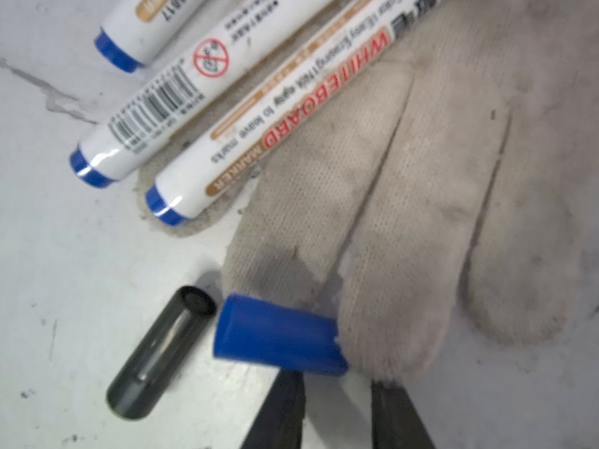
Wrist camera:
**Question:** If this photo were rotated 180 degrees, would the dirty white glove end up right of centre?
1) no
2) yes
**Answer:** 1

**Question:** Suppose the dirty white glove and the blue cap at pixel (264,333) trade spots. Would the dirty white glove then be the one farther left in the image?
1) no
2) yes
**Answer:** 2

